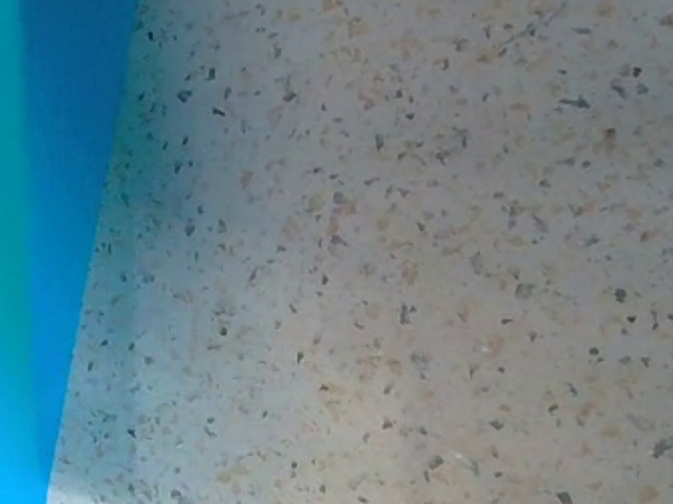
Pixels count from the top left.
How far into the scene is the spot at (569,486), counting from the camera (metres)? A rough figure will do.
0.16 m
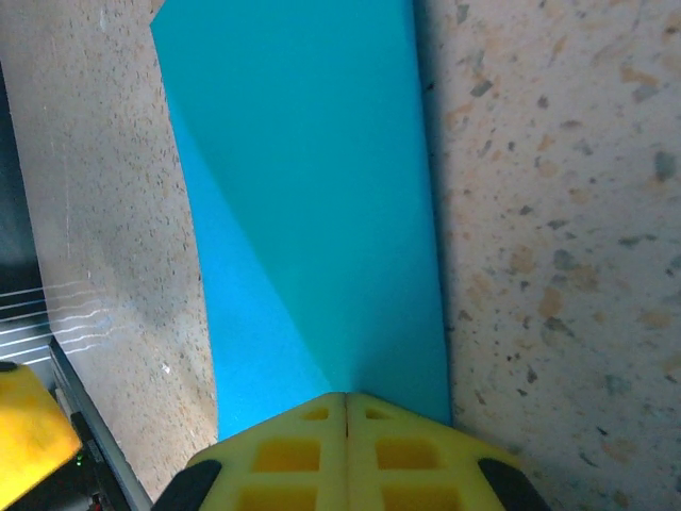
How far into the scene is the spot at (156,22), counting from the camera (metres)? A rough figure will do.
0.14 m
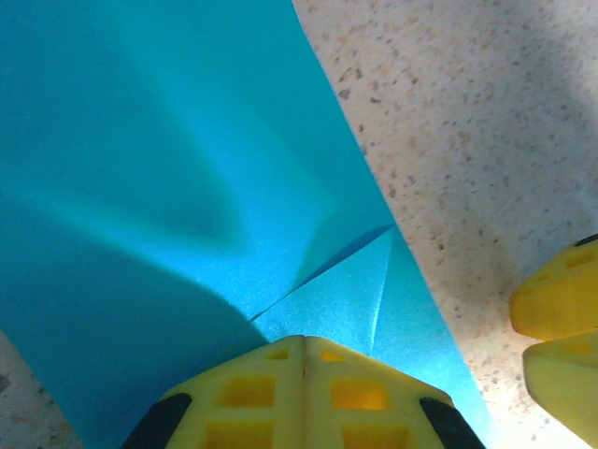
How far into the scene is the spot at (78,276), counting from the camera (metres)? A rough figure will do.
0.08 m
